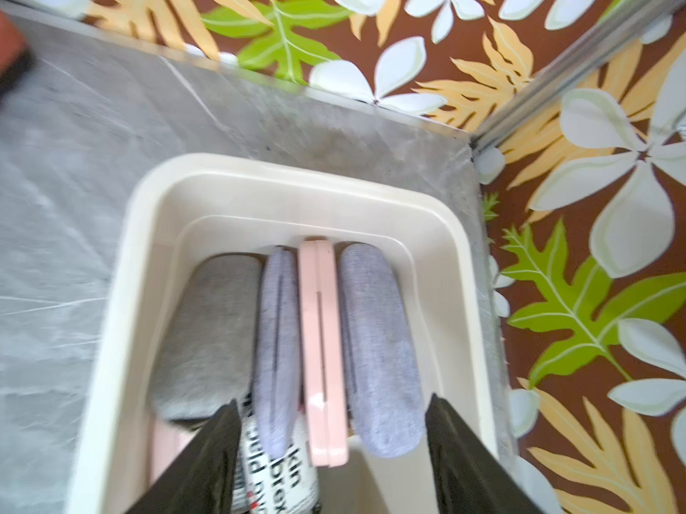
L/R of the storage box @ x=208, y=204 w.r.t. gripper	Left.
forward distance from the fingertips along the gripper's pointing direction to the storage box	0.129 m.
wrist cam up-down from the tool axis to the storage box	Up: 0.029 m.
